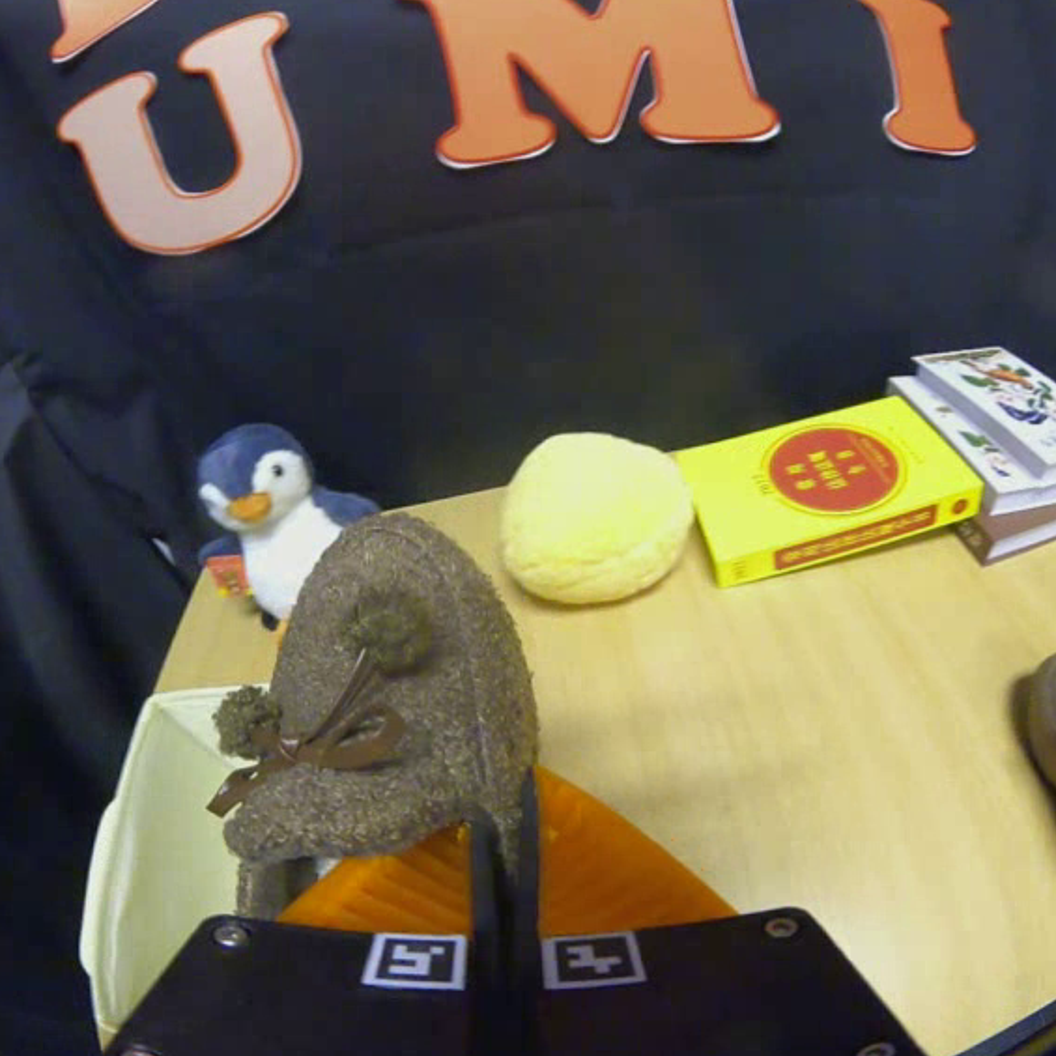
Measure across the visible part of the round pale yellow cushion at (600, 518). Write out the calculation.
Real span ≈ 15.9 cm
Endpoints: (499, 518), (694, 518)
Span in pixels = 694 - 499 = 195 px
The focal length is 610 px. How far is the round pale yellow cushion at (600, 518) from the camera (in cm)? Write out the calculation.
Depth = focal length * real span / span in pixels = 610 * 15.9 / 195 = 49.7 cm
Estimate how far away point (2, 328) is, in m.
0.599
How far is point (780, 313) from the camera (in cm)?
62.9
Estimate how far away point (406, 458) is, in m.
0.782
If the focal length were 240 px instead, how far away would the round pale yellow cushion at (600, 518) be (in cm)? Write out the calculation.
Depth = focal length * real span / span in pixels = 240 * 15.9 / 195 = 19.6 cm
